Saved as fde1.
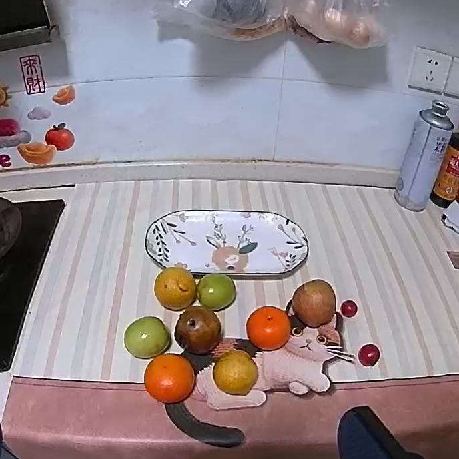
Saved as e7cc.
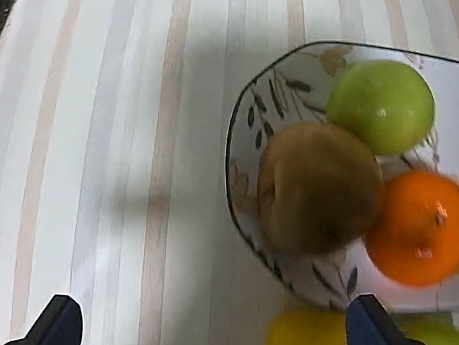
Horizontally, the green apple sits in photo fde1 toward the left.
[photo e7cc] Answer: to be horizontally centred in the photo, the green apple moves left.
